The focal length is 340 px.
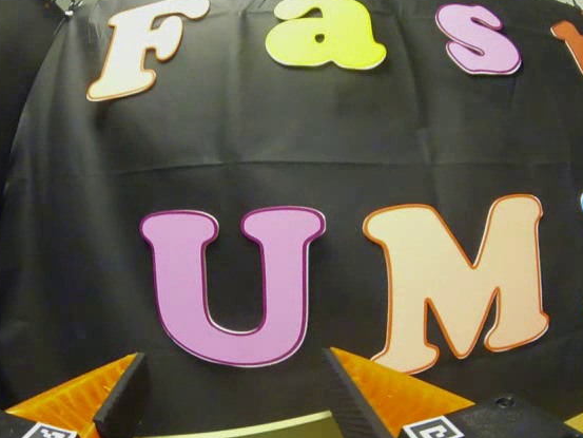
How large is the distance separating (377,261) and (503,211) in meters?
0.248

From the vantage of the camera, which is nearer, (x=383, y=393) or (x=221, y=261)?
(x=383, y=393)

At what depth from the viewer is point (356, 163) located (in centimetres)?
53.2

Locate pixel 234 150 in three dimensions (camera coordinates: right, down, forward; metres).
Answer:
(-0.093, -0.129, 0.542)

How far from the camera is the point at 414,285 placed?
49.6 cm

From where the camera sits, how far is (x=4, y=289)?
1.623ft

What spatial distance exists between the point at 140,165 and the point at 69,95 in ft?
0.937

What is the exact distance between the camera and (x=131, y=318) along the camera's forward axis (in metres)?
0.532

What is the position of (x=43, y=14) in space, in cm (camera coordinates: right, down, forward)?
(-59.4, -58.5, 51.8)

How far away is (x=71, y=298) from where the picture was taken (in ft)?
1.775

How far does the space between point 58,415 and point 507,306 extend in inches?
24.14

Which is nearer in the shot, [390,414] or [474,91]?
[390,414]

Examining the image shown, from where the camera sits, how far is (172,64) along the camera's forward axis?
1.891ft

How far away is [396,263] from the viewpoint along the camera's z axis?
503mm

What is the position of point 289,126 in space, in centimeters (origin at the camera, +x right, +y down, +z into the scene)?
(0.0, -17.6, 54.7)

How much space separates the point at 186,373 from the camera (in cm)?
51.9

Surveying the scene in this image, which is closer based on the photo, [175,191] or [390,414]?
[390,414]

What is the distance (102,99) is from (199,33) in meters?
0.260

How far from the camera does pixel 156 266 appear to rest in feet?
1.754

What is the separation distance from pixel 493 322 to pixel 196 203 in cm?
56.3

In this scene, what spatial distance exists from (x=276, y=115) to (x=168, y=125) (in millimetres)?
198
